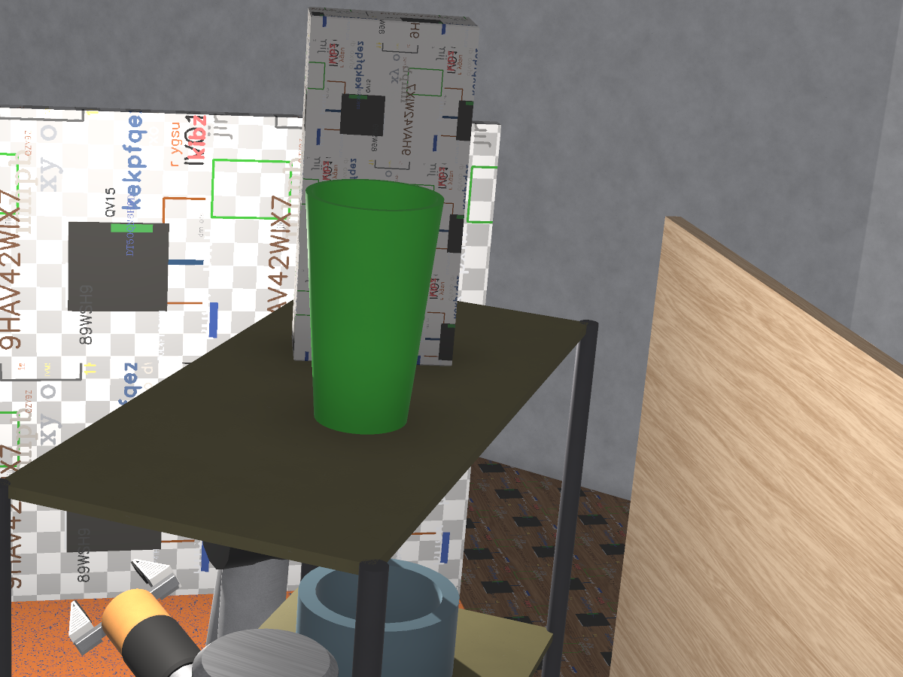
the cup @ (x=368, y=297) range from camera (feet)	2.4
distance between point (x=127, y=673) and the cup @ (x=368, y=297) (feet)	3.7
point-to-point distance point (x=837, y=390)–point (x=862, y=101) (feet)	7.7
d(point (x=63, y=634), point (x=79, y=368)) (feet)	1.0
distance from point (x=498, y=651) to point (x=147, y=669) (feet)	1.9
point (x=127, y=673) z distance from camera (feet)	5.8
